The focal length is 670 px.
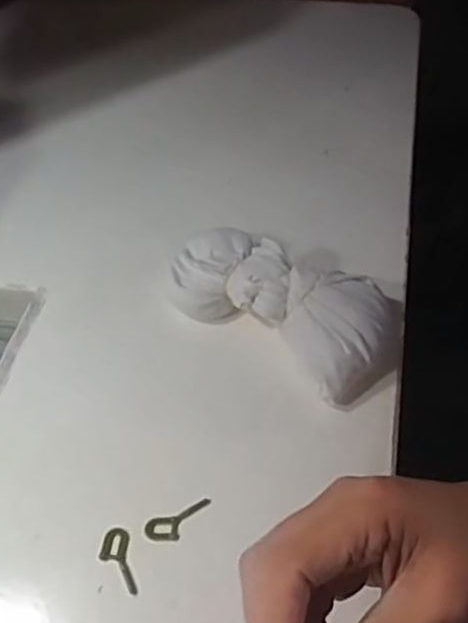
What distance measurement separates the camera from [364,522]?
0.242 m

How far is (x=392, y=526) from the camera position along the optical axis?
9.57 inches

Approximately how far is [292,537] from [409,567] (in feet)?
0.151

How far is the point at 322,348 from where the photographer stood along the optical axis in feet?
1.302

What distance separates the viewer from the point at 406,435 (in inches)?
52.74

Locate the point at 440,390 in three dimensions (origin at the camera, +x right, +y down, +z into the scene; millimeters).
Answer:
(413, 157, 1307)

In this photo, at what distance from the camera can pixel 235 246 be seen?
461 mm

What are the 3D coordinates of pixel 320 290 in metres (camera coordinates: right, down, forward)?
(0.054, -0.013, 0.408)

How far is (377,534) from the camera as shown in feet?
0.791

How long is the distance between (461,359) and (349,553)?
3.706 feet

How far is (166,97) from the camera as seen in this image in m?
0.670

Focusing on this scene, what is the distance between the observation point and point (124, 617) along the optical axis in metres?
0.756

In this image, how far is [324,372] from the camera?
395 millimetres

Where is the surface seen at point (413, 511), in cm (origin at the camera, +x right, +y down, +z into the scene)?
(6.9, 7.6, 25.1)

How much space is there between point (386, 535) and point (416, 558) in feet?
0.060
